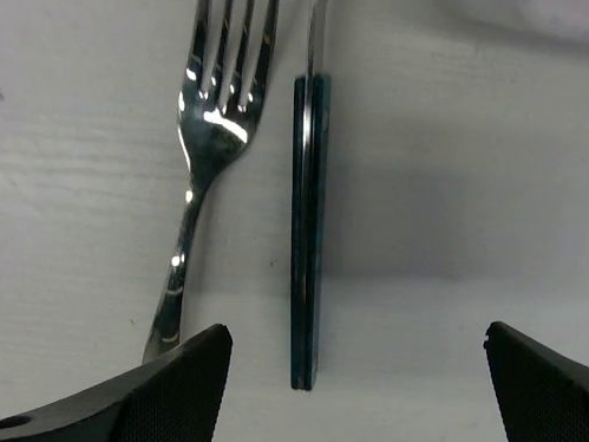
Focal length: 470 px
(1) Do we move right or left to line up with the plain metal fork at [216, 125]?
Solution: left
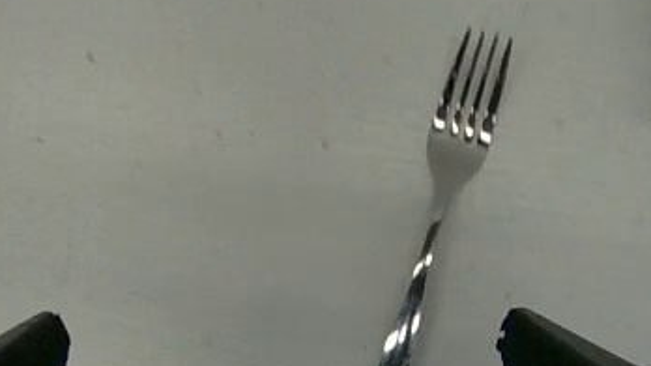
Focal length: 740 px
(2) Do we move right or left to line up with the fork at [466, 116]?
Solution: right
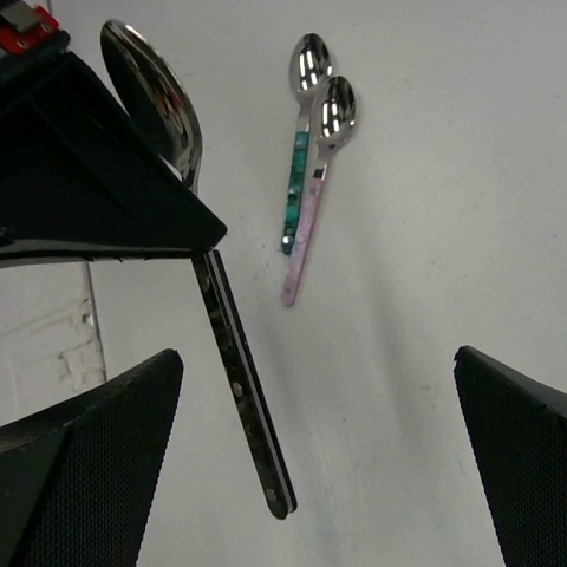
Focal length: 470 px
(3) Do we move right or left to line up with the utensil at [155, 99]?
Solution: left
